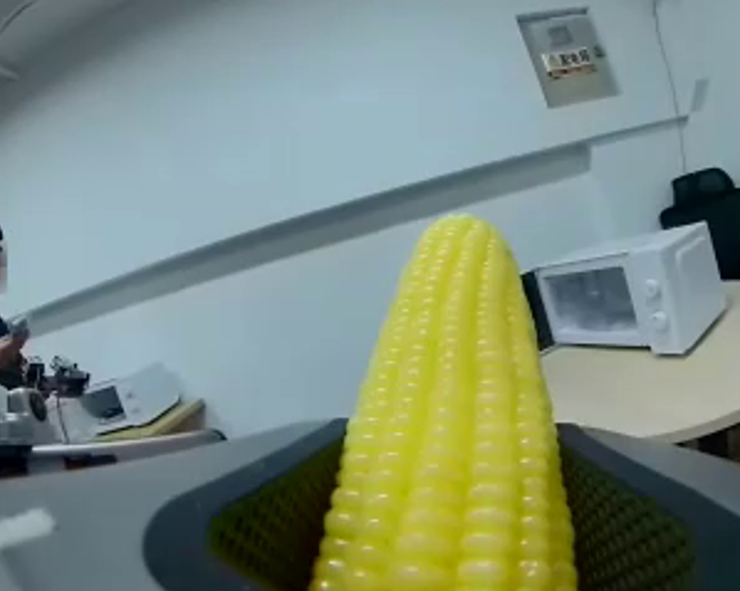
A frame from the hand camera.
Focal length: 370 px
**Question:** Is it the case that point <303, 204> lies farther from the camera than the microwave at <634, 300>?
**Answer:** yes

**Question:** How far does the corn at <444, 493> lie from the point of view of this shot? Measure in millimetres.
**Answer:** I'd say 68 millimetres.

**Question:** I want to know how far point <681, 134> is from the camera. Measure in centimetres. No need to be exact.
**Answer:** Its depth is about 148 centimetres.

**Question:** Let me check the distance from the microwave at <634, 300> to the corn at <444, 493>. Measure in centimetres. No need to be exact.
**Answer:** I'd say 90 centimetres.

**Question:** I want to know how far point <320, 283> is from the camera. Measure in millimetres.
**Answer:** It's roughly 1922 millimetres from the lens.

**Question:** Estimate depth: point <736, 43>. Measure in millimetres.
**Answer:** The depth is 974 millimetres.

